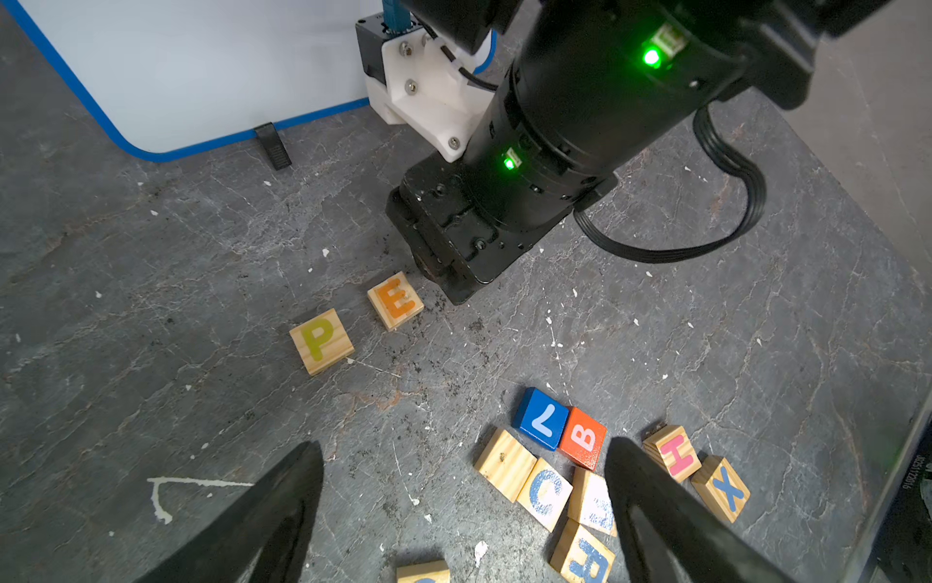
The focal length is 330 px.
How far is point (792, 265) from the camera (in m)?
0.364
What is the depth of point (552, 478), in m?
0.216
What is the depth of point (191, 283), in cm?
21.5
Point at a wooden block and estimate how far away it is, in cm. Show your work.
Pixel: (322, 341)
Endpoints: (311, 319), (333, 363)
Size in the image = √((333 − 311)² + (363 − 319)²) = 49 px
True size ≈ 3.0 cm
Depth = focal length × true size ÷ size in the image = 330 × 3.0 ÷ 49 = 20.2 cm
